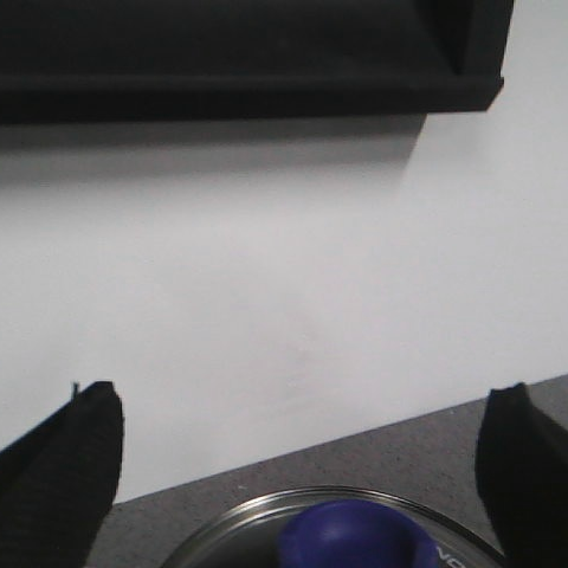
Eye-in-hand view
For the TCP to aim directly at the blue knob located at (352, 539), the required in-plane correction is 0.7 inches to the right and 3.6 inches down.
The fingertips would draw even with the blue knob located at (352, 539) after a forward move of 2.4 inches.
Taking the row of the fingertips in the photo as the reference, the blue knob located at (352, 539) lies below it.
